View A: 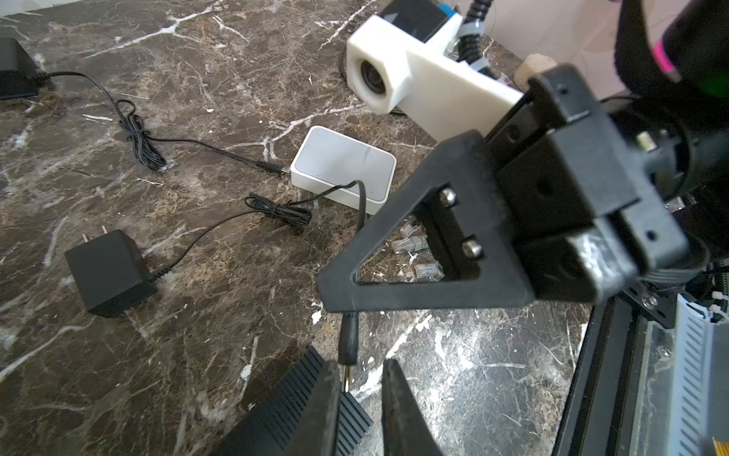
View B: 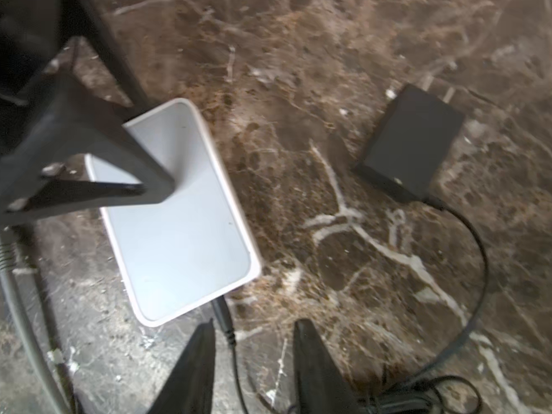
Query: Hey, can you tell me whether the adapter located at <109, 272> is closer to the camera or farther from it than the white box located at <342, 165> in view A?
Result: Closer
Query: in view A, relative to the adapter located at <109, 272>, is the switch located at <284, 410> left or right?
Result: Right
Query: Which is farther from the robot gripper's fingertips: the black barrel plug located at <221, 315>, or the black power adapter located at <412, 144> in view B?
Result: The black power adapter
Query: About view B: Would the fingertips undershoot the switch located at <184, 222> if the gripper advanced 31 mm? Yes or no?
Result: Yes
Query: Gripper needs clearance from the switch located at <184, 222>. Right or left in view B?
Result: Right
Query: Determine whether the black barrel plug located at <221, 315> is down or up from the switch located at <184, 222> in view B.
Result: Down
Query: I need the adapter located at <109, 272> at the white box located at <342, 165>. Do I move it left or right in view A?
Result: Right
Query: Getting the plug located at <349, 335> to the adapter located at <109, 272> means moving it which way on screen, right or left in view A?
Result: Left
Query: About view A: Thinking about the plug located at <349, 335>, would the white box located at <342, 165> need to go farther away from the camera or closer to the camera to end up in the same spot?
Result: Closer
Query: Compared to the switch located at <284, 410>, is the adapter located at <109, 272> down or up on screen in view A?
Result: Up
